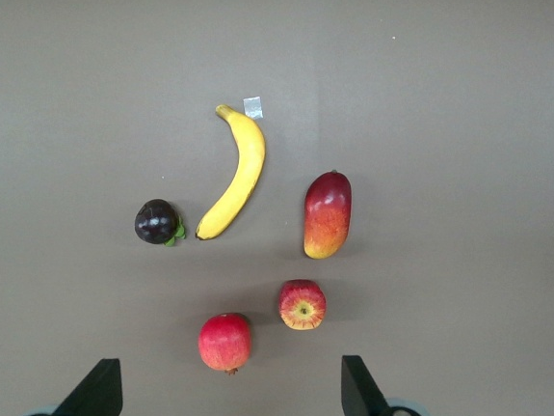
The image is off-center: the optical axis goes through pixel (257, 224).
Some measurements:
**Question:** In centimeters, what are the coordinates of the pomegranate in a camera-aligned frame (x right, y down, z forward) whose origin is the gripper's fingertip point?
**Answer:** (-3.4, 10.0, 34.9)

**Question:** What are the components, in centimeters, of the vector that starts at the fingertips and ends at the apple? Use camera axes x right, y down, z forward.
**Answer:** (7.4, 4.6, 34.6)

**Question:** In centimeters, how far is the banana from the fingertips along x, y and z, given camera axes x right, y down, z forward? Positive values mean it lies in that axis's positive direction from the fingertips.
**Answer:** (-1.7, -12.9, 34.9)

